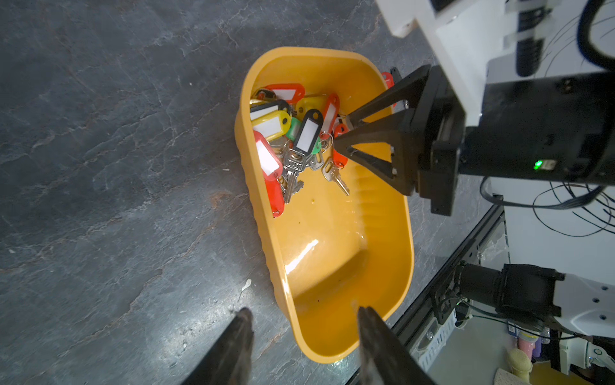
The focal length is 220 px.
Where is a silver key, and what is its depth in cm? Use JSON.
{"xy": [330, 170], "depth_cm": 25.7}
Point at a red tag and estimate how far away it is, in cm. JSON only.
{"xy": [291, 91], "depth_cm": 21.1}
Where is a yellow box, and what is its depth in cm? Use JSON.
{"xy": [338, 247], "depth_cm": 26.9}
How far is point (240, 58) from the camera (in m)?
0.205
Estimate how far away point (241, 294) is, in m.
0.206
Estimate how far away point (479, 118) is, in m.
0.128
